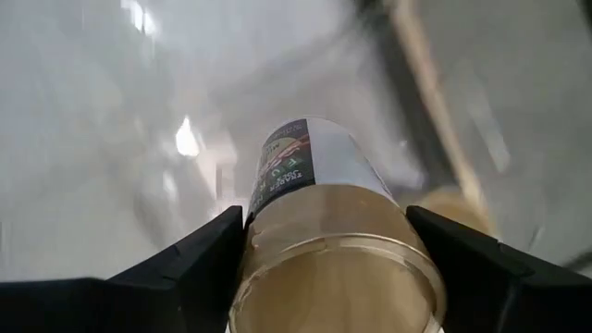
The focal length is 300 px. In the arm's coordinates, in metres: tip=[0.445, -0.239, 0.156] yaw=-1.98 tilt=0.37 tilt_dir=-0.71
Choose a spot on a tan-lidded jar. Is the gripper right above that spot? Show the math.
Tan-lidded jar: at (339, 273)
Going straight down, the gripper lands at: (329, 218)
Gap right in the picture: about -0.005 m (measured parallel to the ground, though from here the point appears right of the landing spot)
Gap up in the picture: about -0.006 m
Picture right, in the arm's axes = (cos(yaw), sin(yaw)) = (cos(-1.98), sin(-1.98)) = (-0.398, -0.917)
Picture up, in the arm's axes = (-sin(yaw), cos(yaw)) = (0.917, -0.398)
Move = gap right * picture right + gap up * picture up = -0.005 * (-0.398, -0.917) + (-0.006) * (0.917, -0.398) = (-0.004, 0.007) m
Goal = tip + move = (0.445, -0.239) + (-0.004, 0.007) = (0.441, -0.232) m
Distance to move = sqrt((-0.004)^2 + 0.007^2) = 0.008 m
Lined up (within 0.02 m)? 0.008 < 0.02, so yes
